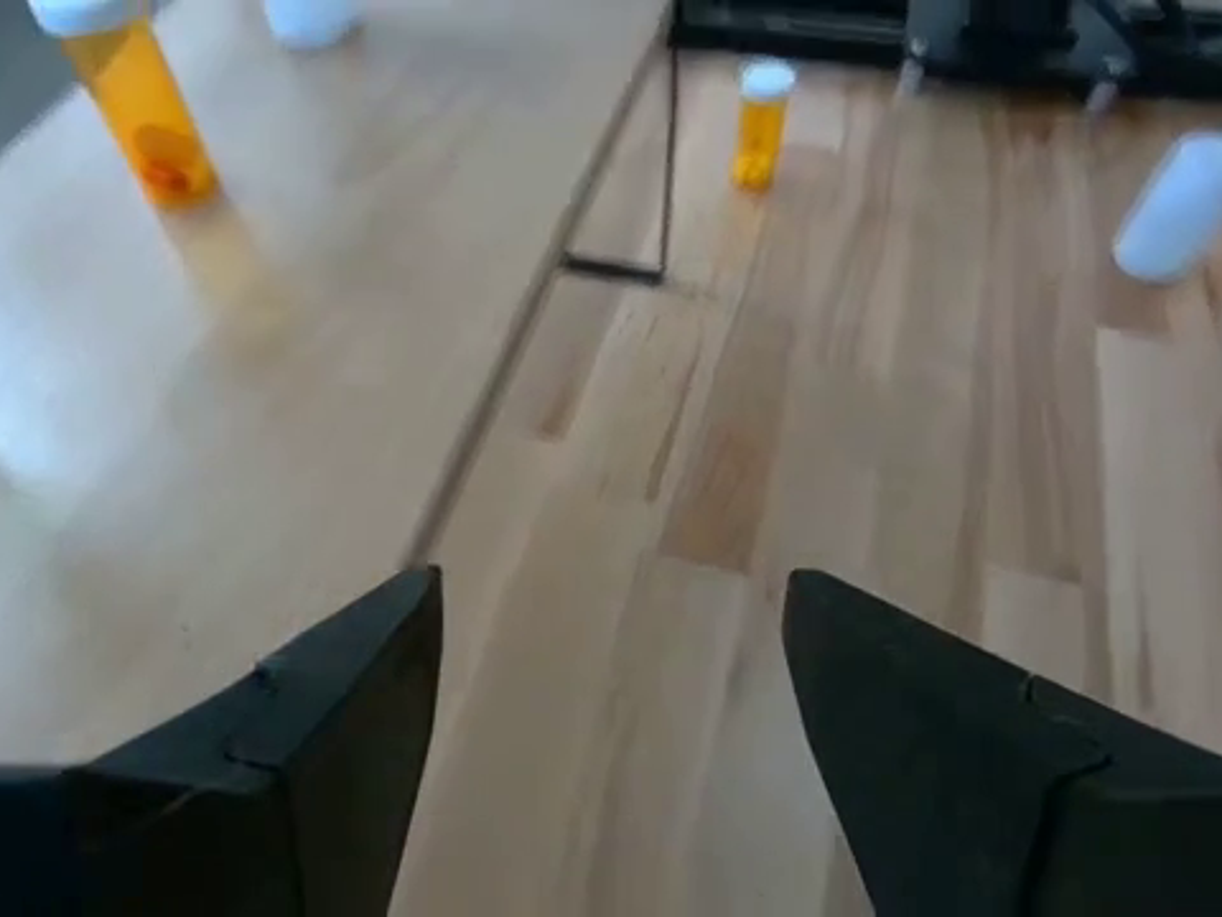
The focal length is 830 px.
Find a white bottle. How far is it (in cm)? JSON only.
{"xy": [1192, 199], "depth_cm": 36.6}
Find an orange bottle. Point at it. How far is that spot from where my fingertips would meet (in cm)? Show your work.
Where the fingertips would meet: pixel (631, 610), depth ~ 11.0 cm
Orange bottle: pixel (118, 75), depth ~ 22.0 cm
Forward = object depth - fingertip depth = 22.0 - 11.0 = 11.0 cm
Right of the fingertips ~ -12.8 cm
Down from the fingertips ~ -12.4 cm
Straight-line distance = sqrt(forward**2 + right**2 + down**2) = sqrt(11.0**2 + (-12.8)**2 + (-12.4)**2) = 20.9 cm
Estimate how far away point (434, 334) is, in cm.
21.1
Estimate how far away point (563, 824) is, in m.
0.280
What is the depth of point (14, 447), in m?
0.200
